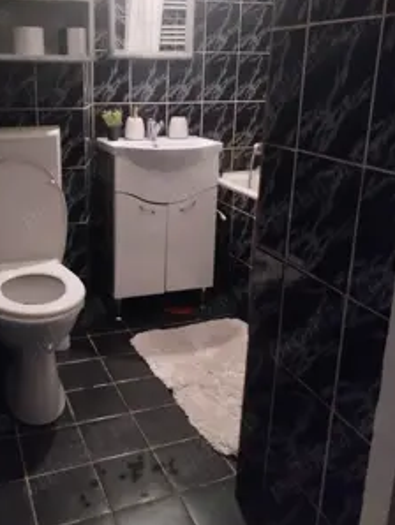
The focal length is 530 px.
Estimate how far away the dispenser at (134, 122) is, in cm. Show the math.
Edge pixels: (134, 105), (134, 140)
Physical span ≈ 17.3 cm
Span in the image = 140 - 105 = 35 px
Depth = focal length · physical span / span in the image = 530 · 17.3 / 35 = 262.0 cm
